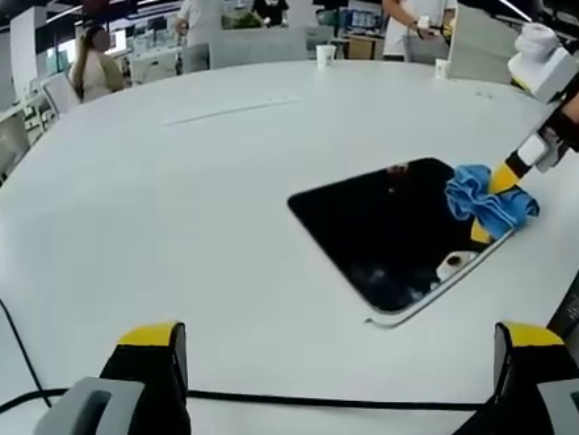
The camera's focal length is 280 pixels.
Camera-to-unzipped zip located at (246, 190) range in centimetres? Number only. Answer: not found
Locate the big white table and estimate the distance from the camera (centimetres). Answer: (170, 203), 32.8 cm
